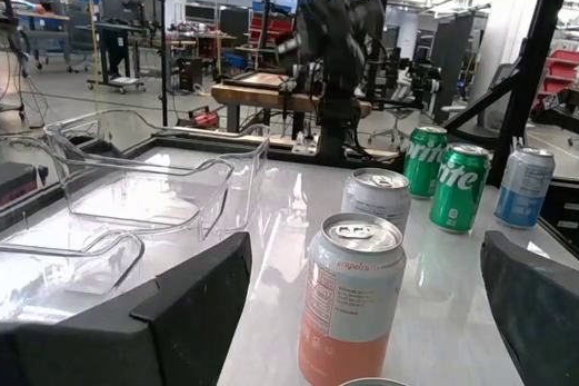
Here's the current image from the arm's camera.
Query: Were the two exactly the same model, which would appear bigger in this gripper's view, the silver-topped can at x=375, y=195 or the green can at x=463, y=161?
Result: the silver-topped can
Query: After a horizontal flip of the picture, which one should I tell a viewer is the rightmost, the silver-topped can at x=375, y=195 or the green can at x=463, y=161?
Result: the silver-topped can
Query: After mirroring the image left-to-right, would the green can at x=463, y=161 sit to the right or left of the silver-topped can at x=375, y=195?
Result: left
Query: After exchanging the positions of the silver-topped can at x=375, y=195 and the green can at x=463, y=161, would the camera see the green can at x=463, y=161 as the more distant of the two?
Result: no
